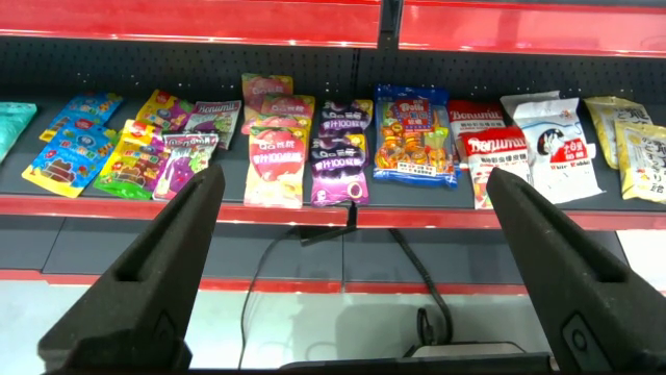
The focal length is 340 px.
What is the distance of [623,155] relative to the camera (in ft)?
2.282

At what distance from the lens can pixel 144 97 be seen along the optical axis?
77.3 centimetres

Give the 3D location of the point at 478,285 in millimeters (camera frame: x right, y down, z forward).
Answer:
(421, 268, 990)

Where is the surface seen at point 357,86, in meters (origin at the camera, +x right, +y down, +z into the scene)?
(0.053, -0.241, 0.764)

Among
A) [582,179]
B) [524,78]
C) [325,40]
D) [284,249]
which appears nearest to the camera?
[325,40]

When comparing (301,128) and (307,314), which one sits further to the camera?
(307,314)

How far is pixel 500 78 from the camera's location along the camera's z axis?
734 mm

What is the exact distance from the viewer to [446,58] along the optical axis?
68.9 centimetres

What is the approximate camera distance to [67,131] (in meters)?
0.682

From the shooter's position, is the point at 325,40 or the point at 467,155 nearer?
the point at 325,40

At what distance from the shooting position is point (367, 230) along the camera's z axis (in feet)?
3.458

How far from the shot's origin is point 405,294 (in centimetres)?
106.0

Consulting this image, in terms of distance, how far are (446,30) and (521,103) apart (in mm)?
521

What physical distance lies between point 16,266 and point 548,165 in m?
1.445

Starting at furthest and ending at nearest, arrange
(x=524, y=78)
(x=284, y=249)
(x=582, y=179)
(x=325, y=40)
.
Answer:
(x=284, y=249) > (x=524, y=78) > (x=582, y=179) > (x=325, y=40)

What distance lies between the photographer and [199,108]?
74.7 centimetres

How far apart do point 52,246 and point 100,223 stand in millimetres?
147

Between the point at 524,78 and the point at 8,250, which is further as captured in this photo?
the point at 8,250

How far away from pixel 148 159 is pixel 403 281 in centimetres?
72.4

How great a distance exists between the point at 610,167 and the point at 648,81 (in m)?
0.227

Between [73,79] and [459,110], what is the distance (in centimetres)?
86.6

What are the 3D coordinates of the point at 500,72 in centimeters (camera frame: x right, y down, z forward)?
(35.4, -25.9, 71.8)

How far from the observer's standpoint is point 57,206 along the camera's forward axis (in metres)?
0.673
